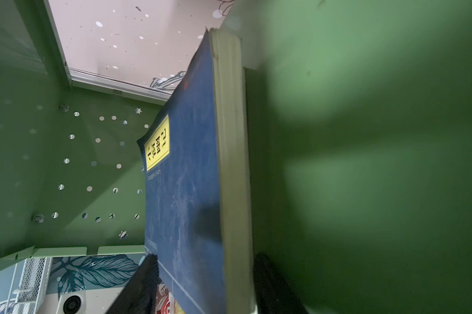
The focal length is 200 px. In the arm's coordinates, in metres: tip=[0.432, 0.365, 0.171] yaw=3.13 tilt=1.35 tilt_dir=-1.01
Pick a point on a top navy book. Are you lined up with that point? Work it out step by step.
Top navy book: at (184, 188)
Going straight down, the gripper lands at: (204, 263)
Error right in the picture ≈ -0.010 m
Error up in the picture ≈ 0.036 m
Picture right, in the arm's axes = (cos(yaw), sin(yaw)) = (cos(3.13), sin(3.13)) = (-1.000, 0.012)
Picture up, in the arm's axes = (-sin(yaw), cos(yaw)) = (-0.012, -1.000)
Move = error right × picture right + error up × picture up = -0.010 × (-1.000, 0.012) + 0.036 × (-0.012, -1.000) = (0.010, -0.036) m
Target = tip + move = (0.432, 0.365) + (0.010, -0.036) = (0.442, 0.329) m
Length of the move = √(0.010² + (-0.036)²) = 0.037 m
Lined up (within 0.02 m)? 0.037 ≥ 0.02, so no
